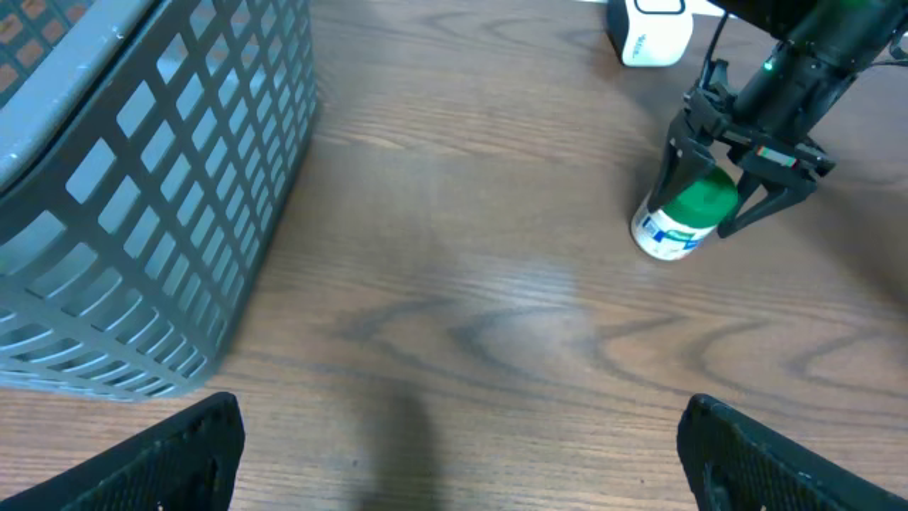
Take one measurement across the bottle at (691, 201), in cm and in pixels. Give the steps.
True size ≈ 10.1 cm
Endpoints: (643, 250), (722, 171)
Size in pixels = √((722 − 643)² + (250 − 171)²) = 112 px
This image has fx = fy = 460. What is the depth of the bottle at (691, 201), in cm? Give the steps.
Depth = focal length × true size / size in pixels = 460 × 10.1 / 112 = 41.5 cm
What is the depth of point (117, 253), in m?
0.204
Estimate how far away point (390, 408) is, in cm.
37.0
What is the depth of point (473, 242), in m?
0.458
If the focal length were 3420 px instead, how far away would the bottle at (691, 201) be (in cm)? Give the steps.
Depth = focal length × true size / size in pixels = 3420 × 10.1 / 112 = 308.4 cm
